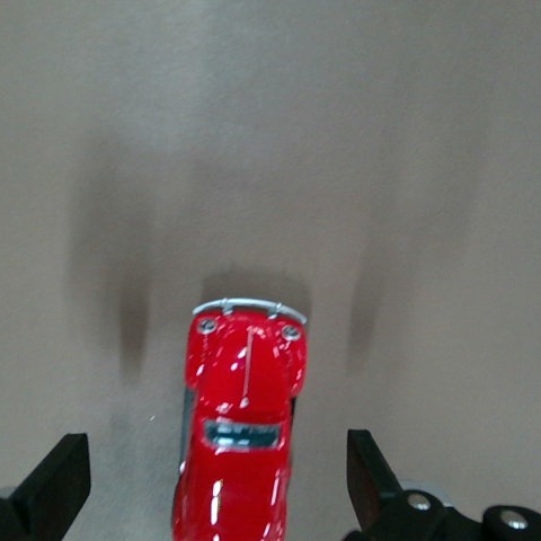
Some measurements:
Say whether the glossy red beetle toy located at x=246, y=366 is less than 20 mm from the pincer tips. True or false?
False.
